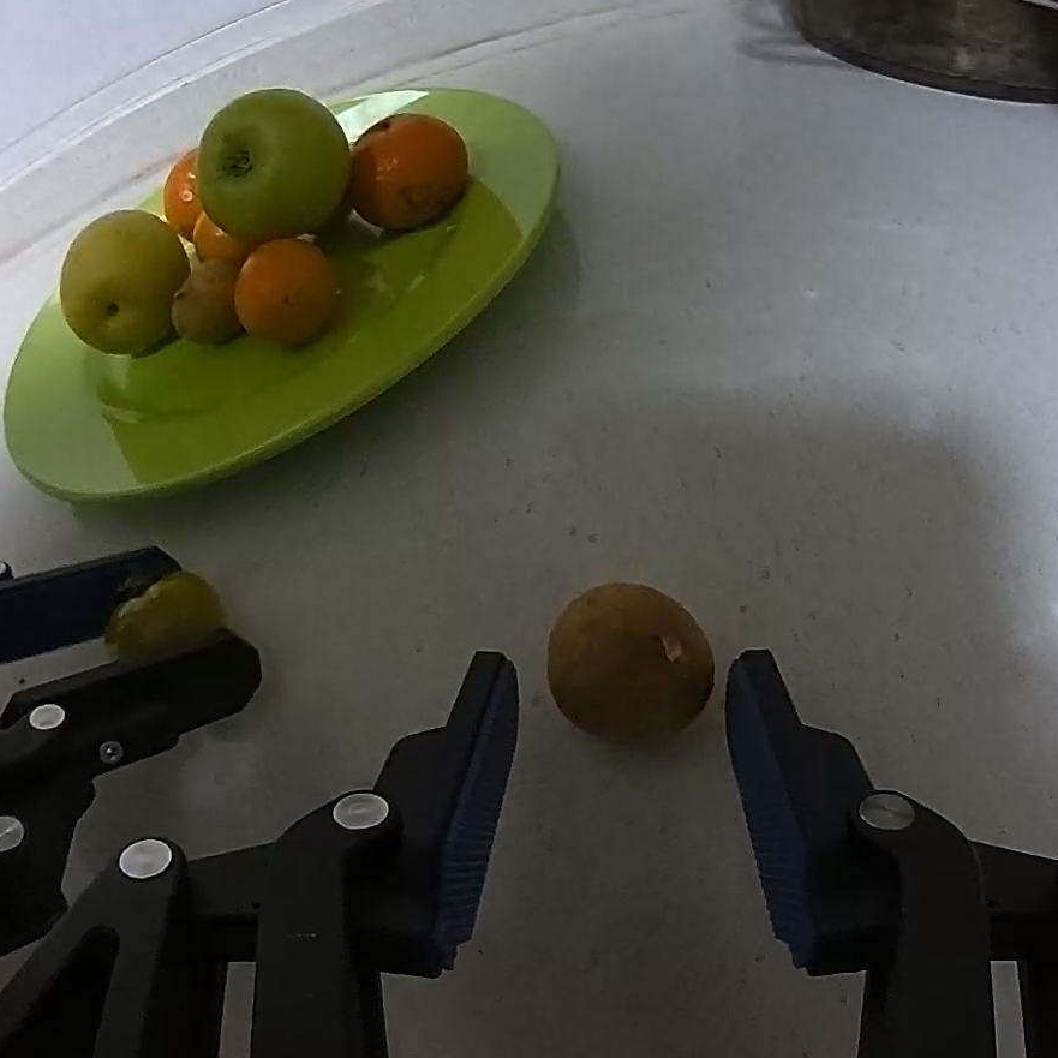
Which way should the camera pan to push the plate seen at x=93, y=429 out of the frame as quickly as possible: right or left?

right

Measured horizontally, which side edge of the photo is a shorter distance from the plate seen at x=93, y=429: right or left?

left

